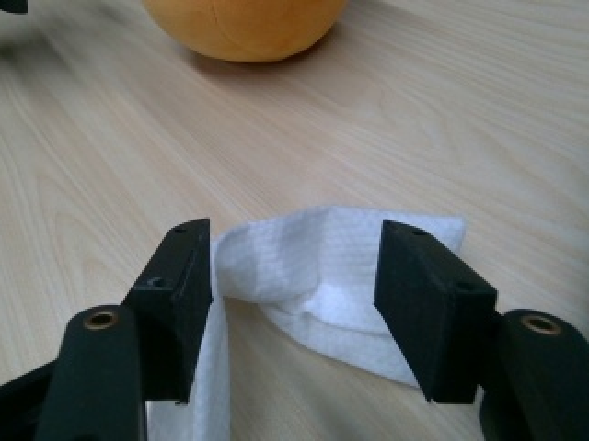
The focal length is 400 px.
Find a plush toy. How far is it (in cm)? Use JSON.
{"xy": [254, 32], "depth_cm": 21.5}
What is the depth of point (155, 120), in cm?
25.3
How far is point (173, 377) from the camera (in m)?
0.074
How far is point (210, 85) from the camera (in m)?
0.262
